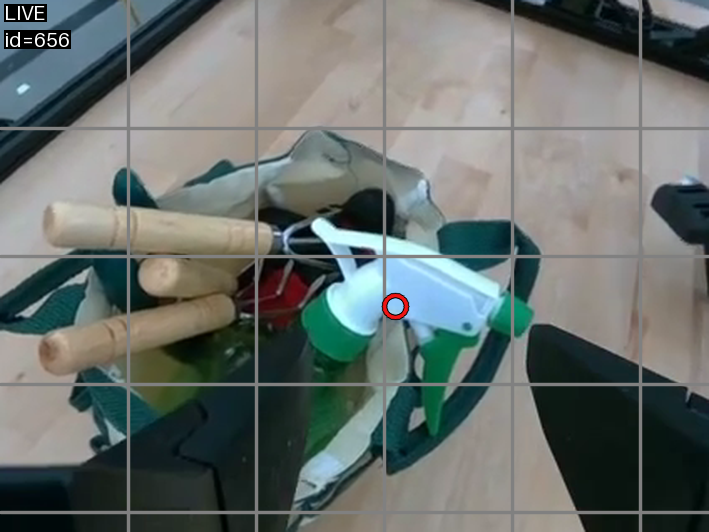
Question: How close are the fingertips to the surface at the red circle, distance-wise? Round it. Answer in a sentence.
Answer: The straight-line distance between the gripper tips and the surface at the red circle is 11 centimetres.

